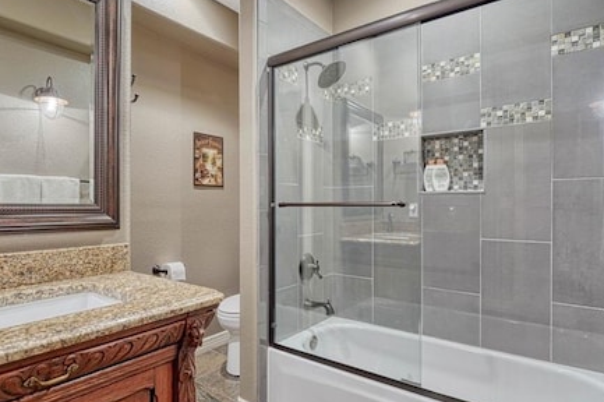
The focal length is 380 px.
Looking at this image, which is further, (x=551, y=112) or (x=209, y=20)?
(x=209, y=20)

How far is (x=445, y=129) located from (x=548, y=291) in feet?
3.43

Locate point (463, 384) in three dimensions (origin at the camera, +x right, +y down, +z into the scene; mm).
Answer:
(876, 1019, 2185)

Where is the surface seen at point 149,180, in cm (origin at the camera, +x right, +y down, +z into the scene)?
(-112, -14, 265)

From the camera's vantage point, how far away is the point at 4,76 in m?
1.13

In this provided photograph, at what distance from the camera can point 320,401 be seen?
1902mm

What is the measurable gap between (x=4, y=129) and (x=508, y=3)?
254 cm

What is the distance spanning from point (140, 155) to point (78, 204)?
1382 millimetres

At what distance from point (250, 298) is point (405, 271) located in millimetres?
973

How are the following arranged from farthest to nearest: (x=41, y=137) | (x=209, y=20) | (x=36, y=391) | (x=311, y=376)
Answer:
1. (x=209, y=20)
2. (x=311, y=376)
3. (x=41, y=137)
4. (x=36, y=391)

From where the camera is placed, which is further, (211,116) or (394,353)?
(211,116)

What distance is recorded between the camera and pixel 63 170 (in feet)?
4.16

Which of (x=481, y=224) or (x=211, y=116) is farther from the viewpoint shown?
(x=211, y=116)

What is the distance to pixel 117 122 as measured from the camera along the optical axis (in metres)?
1.40

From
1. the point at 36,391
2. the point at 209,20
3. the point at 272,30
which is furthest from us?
the point at 209,20

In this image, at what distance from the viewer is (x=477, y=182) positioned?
2.36 m

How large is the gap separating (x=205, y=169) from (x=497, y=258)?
2148 mm

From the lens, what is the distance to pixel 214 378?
8.35ft

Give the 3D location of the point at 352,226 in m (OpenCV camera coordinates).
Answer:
(0.31, 0.17, 2.51)

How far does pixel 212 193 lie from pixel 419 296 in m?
1.79

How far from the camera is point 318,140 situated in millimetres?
2543

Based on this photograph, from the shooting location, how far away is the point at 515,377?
2.12 meters

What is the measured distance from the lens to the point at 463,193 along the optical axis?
2.38 metres
